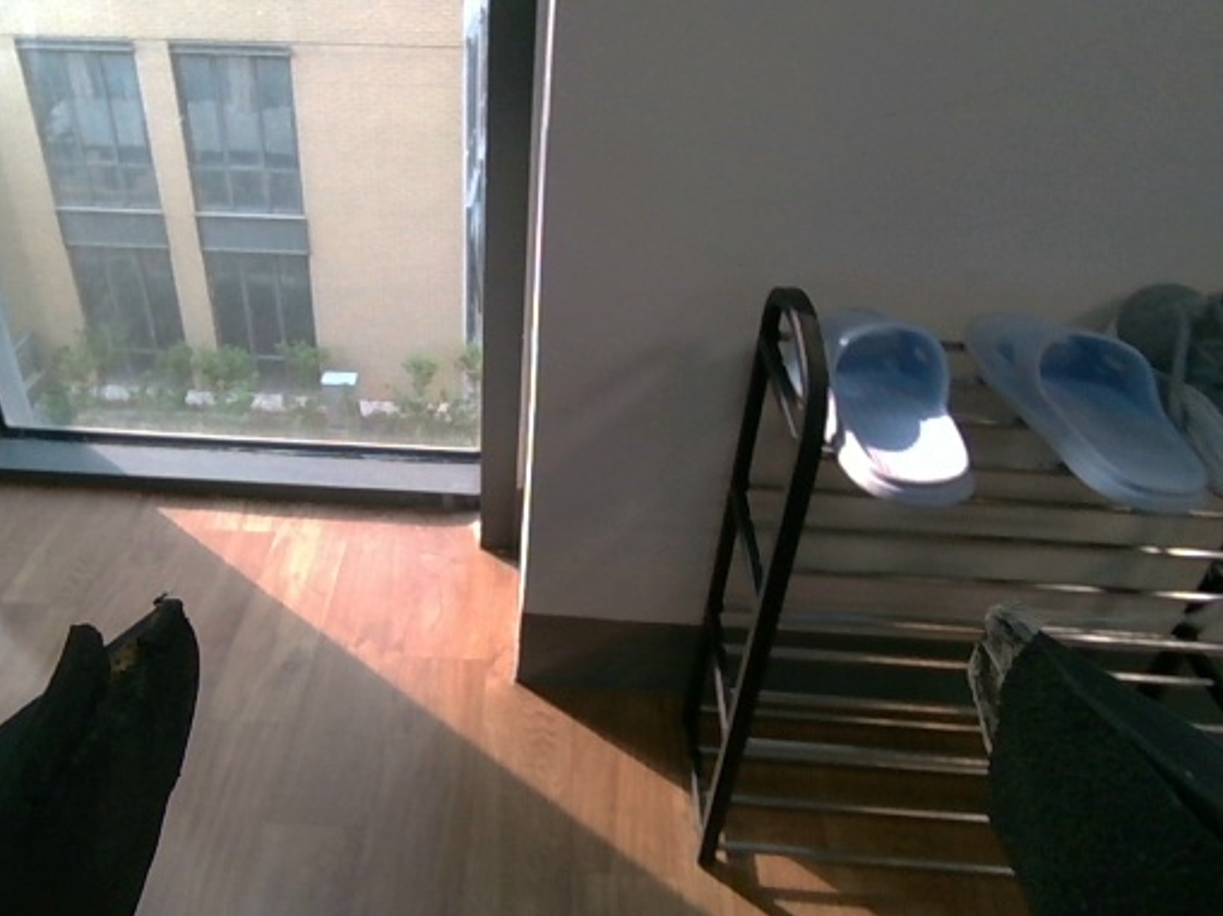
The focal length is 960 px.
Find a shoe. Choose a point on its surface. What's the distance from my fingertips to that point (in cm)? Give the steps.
Where the fingertips would meet: at (574, 635), depth ≈ 10.2 cm
Shoe: at (1077, 385), depth ≈ 63.2 cm
Forward = object depth - fingertip depth = 63.2 - 10.2 = 53.0 cm
Right of the fingertips ≈ 38.2 cm
Down from the fingertips ≈ -5.3 cm
Distance = √(forward² + right² + down²) = √(53.0² + 38.2² + (-5.3)²) = 65.5 cm
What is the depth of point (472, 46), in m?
1.08
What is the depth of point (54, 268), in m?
1.33
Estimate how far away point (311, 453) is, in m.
1.41
